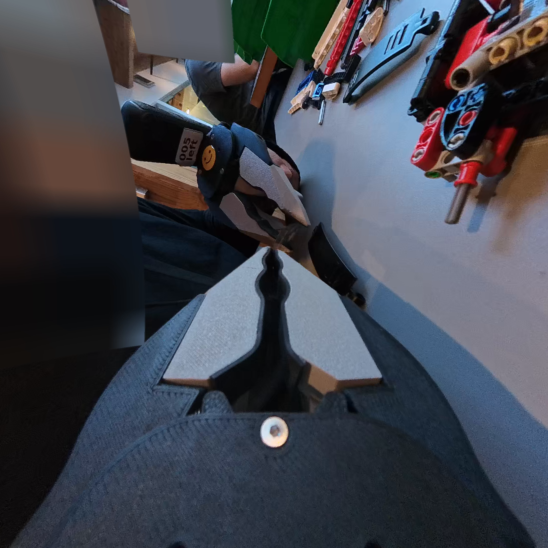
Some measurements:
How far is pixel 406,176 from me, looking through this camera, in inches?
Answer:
5.6
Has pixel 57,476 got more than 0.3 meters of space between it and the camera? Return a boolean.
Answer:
False
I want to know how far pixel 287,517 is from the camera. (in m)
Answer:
0.039
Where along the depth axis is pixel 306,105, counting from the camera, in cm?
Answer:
37.9
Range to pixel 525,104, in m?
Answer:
0.075
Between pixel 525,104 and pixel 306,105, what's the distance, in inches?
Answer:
14.9
